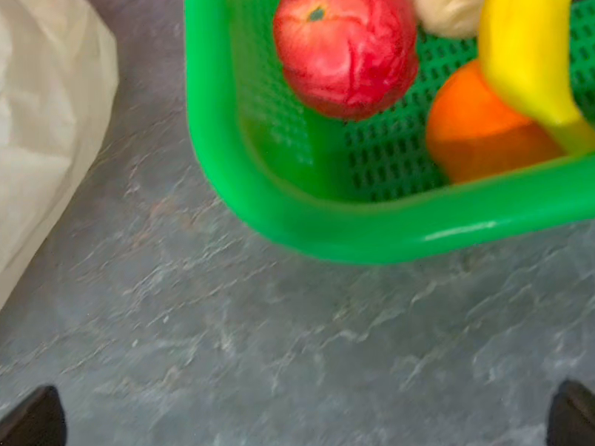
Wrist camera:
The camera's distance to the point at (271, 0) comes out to 261 mm.
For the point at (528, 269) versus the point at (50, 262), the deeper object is the point at (50, 262).
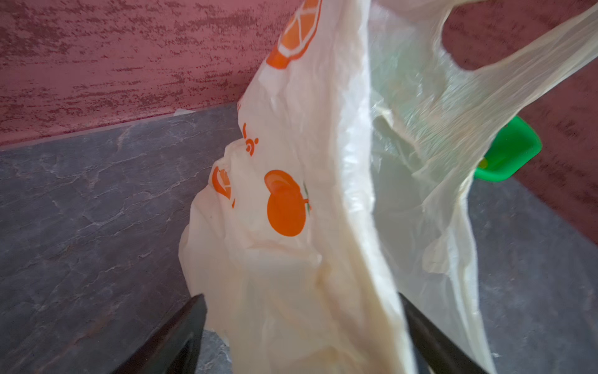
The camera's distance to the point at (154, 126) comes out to 341 mm.
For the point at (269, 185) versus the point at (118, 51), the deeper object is the point at (118, 51).
